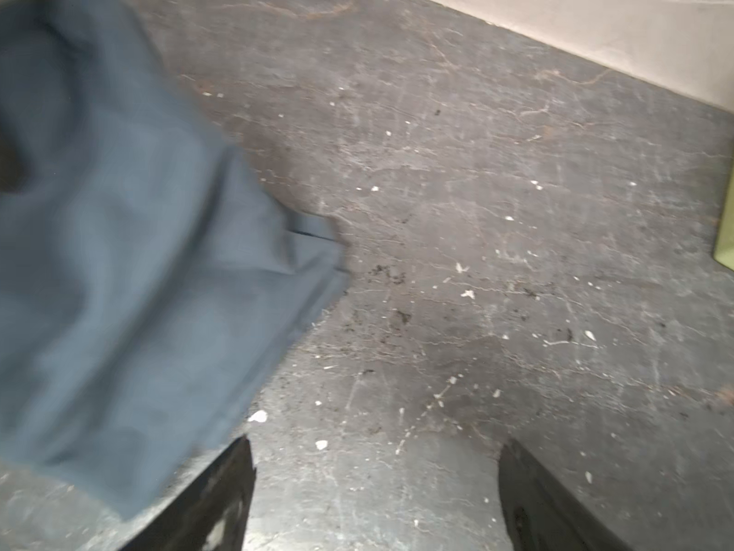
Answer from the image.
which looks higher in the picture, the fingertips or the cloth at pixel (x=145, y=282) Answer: the cloth at pixel (x=145, y=282)
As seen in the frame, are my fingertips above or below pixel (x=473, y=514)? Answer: above
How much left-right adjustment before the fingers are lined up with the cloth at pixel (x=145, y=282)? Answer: left by 12.7 cm
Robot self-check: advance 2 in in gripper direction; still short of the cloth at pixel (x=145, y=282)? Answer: yes
